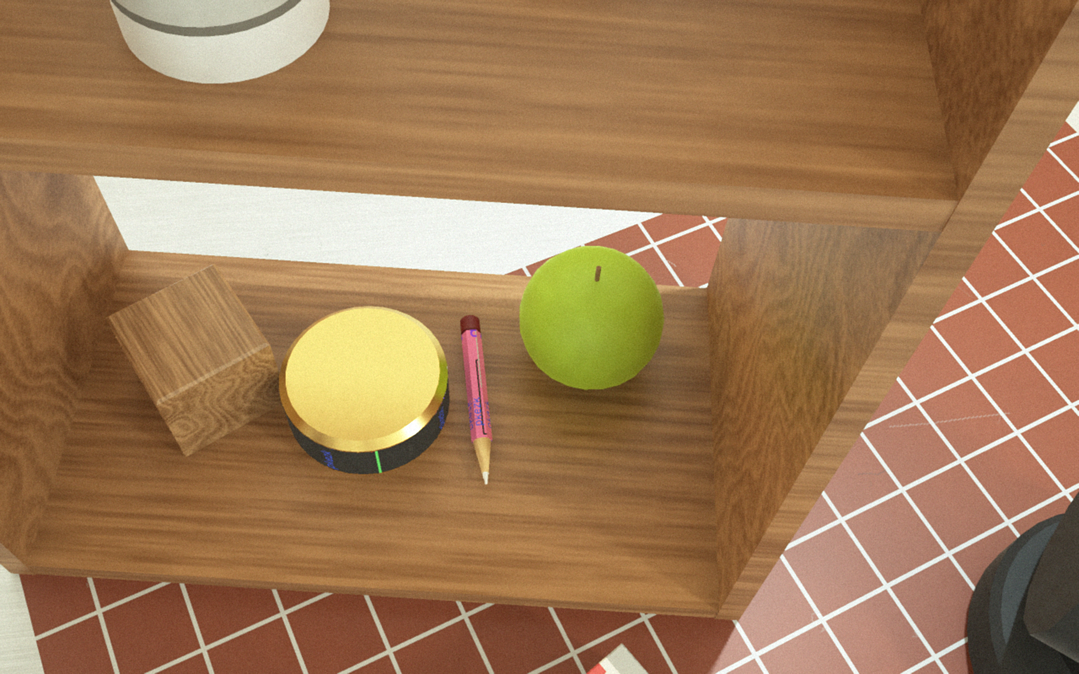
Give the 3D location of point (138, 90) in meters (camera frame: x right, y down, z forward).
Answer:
(-0.097, -0.060, 0.258)

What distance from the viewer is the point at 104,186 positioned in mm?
650

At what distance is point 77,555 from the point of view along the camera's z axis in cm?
51.4

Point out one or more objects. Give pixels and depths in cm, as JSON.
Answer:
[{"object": "can", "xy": [365, 390], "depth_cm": 52.9}]

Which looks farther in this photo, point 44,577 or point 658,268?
point 658,268

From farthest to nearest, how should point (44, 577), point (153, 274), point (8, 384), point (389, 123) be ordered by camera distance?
point (153, 274) > point (44, 577) > point (8, 384) > point (389, 123)

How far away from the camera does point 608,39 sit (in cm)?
27.4

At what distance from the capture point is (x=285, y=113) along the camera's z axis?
0.256 metres

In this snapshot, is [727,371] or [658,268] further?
[658,268]

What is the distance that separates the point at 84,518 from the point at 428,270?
0.224 meters

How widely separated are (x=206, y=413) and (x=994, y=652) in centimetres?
39.1

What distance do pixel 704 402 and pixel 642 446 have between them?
0.044 m

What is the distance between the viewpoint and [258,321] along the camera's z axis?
589 mm

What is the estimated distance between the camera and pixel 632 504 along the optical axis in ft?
1.770

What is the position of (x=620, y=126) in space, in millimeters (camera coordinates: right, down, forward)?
(20, -51, 258)

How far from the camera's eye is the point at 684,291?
2.003 ft

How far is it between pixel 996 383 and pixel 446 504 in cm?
31.8

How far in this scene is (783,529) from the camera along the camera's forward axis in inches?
16.61
